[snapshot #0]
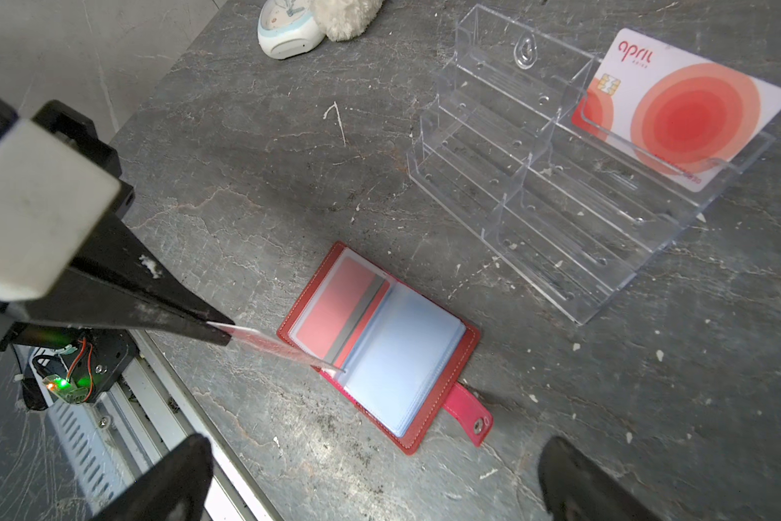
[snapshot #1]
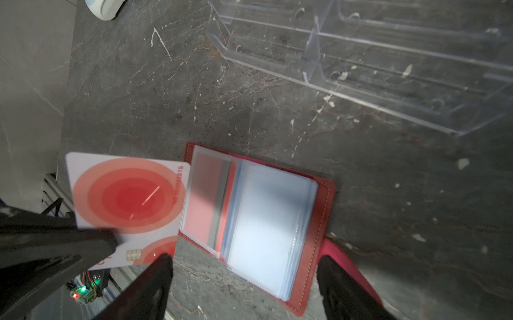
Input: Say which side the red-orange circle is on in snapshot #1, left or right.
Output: left
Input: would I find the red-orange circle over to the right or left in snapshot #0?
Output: right
